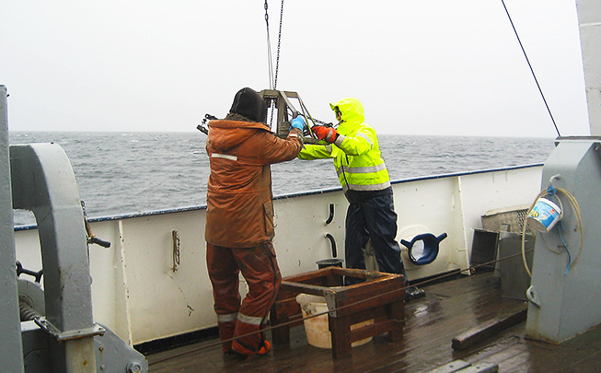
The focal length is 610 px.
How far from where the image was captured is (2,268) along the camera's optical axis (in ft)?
5.35

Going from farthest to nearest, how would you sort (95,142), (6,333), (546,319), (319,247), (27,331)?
(95,142), (319,247), (546,319), (27,331), (6,333)

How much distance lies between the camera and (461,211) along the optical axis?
598 cm

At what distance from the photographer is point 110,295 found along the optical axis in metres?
4.11

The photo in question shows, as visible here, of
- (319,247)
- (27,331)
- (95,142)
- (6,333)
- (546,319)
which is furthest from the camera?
(95,142)

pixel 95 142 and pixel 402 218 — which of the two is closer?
pixel 402 218

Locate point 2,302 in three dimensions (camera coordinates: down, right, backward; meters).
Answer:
(0.31, -0.80, -1.63)

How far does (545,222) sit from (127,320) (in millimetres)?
2752

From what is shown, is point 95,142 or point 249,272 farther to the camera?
point 95,142

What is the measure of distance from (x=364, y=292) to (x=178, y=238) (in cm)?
140

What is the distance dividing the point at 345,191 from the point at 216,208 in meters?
1.42

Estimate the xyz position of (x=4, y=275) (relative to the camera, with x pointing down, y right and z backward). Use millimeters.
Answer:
(242, -802, -1638)

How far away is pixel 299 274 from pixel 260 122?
120 centimetres

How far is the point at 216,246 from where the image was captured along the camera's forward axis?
4.00m

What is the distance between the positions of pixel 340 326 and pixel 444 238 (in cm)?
227

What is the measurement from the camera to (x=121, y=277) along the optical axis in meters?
4.13

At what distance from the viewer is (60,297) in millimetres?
1854

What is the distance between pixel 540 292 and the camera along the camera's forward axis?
3.86 m

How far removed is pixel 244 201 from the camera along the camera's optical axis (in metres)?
3.84

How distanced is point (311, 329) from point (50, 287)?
2424 mm

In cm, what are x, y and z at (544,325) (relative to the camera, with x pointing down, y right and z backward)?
(87, 154, -383)

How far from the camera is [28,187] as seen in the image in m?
2.02
